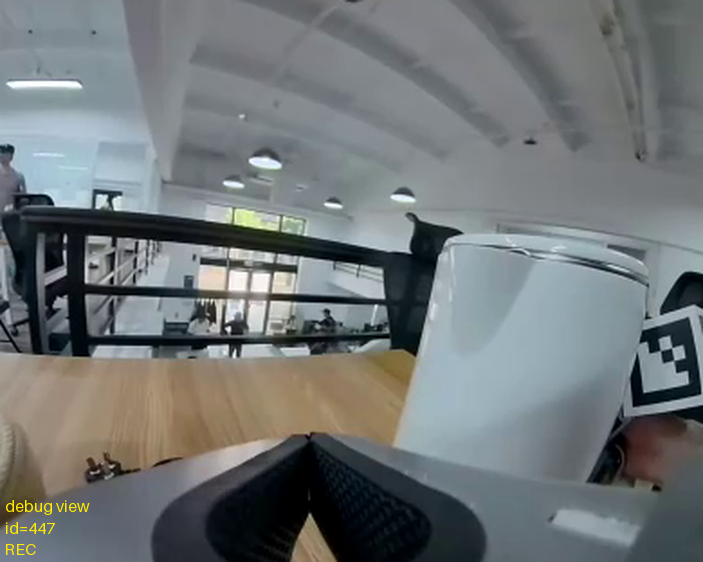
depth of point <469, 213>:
17.6 ft.
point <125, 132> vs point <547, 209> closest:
Point <125, 132>.
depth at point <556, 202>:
13.9 ft.
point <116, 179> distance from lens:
12.0 ft.
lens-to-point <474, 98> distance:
12.0 ft.
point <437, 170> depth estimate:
18.7 ft.
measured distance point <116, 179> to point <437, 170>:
20.8 ft.
